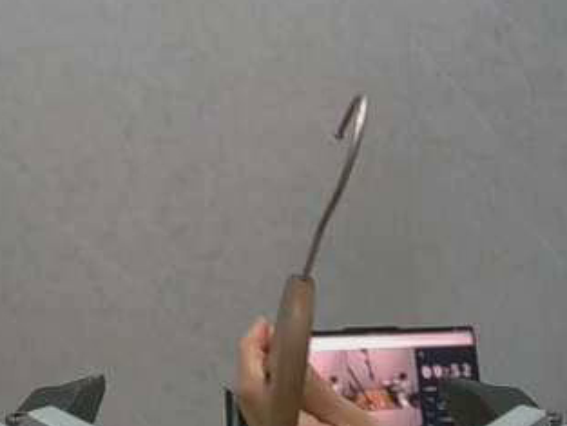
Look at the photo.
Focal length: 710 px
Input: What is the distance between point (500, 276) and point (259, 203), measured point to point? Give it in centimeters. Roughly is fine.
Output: 47 centimeters.
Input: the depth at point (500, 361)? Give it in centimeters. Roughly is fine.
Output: 133 centimeters.
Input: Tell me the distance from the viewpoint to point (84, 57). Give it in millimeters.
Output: 1217 millimeters.
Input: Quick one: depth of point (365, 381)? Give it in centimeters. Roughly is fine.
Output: 109 centimeters.
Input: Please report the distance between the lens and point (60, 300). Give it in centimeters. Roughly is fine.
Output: 120 centimeters.
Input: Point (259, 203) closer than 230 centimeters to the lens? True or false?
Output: True.
